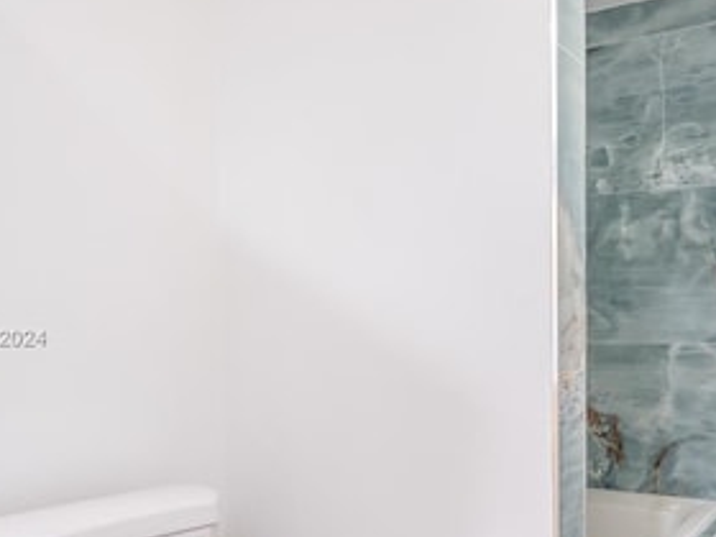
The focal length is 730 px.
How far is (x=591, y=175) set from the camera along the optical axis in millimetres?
2785

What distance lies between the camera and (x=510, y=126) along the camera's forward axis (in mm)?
1376

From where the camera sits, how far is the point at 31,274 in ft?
5.10

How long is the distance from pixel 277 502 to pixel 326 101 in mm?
884

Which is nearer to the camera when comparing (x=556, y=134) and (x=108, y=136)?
(x=556, y=134)

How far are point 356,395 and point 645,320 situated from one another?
151 centimetres

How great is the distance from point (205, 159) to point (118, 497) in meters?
0.76

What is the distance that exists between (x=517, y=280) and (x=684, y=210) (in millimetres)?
1515

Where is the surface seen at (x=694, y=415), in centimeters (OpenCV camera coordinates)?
(122, 53, 246)

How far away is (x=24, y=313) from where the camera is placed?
154 cm

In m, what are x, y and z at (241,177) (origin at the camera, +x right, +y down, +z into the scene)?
(-0.24, -0.20, 1.80)

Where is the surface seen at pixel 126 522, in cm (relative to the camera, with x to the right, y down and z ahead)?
(-38, 44, 135)

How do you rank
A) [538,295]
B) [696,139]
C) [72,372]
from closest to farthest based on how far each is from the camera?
[538,295] → [72,372] → [696,139]

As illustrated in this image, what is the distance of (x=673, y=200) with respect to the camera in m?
2.57

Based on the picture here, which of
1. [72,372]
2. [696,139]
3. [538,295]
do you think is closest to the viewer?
[538,295]

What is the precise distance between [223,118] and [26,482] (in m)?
0.86

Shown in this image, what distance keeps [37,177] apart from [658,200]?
1979 mm

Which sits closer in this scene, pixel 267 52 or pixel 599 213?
pixel 267 52

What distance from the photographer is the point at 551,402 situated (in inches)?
50.4

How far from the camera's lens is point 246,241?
179cm

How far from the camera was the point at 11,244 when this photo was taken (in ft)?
5.04

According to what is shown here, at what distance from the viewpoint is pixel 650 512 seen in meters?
2.39

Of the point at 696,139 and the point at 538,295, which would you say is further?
the point at 696,139
